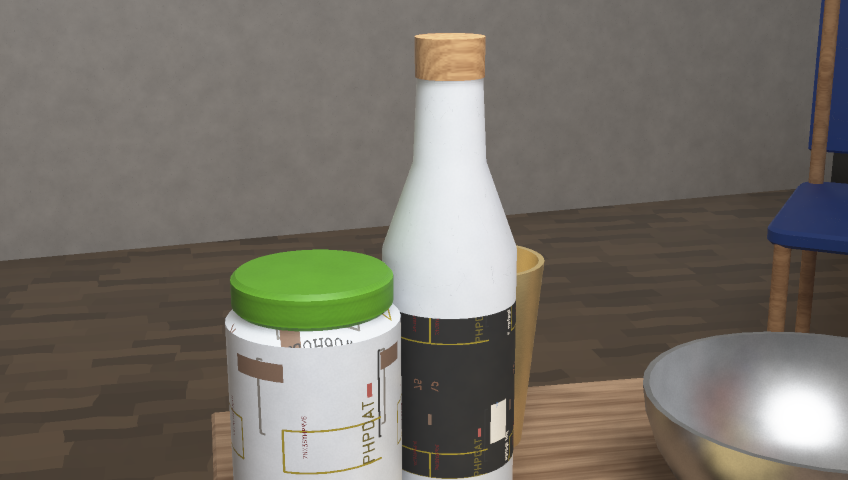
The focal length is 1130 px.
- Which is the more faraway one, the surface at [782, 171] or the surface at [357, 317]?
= surface at [782, 171]
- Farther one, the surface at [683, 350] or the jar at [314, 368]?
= surface at [683, 350]
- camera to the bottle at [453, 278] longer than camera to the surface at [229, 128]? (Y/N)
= N
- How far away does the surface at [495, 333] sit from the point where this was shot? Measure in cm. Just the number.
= 48.9
